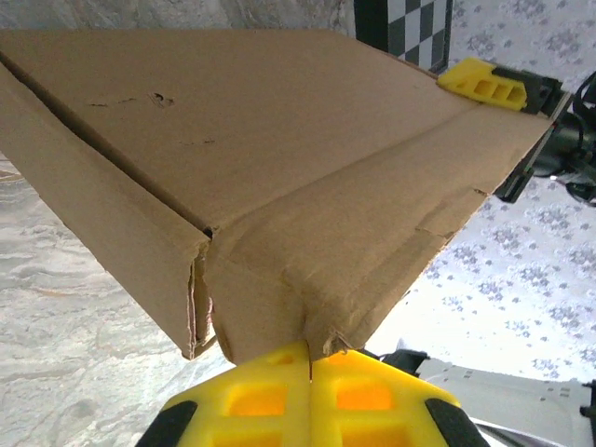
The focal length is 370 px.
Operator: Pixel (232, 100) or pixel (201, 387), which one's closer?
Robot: pixel (201, 387)
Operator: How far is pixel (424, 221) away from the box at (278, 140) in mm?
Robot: 60 millimeters
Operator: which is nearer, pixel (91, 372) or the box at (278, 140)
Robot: the box at (278, 140)
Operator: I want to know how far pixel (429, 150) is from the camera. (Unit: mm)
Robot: 163 millimeters
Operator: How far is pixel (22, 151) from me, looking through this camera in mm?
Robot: 152 millimeters
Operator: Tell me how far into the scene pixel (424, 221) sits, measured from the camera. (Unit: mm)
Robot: 116 millimeters
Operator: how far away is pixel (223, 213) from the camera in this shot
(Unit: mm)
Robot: 99 millimeters
